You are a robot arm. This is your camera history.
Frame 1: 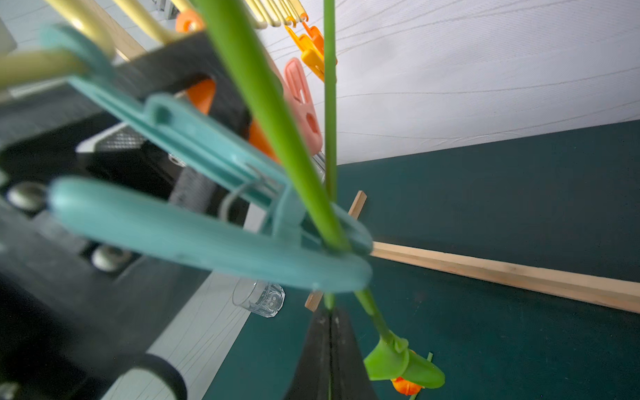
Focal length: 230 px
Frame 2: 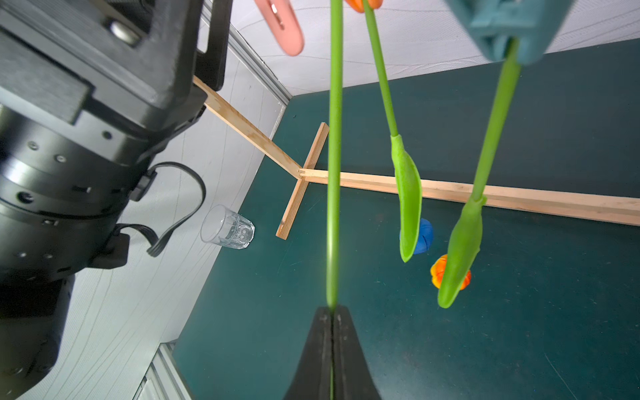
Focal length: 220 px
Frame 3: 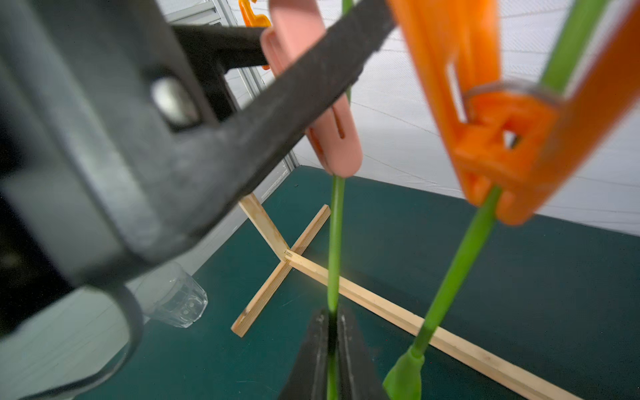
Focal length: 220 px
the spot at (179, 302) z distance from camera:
386 millimetres.
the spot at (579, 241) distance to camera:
335 millimetres.
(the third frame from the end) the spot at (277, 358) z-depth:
465 millimetres.
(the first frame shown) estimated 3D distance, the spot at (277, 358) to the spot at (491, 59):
625 millimetres.
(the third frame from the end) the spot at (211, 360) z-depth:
612 millimetres.
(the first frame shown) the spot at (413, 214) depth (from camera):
463 millimetres.
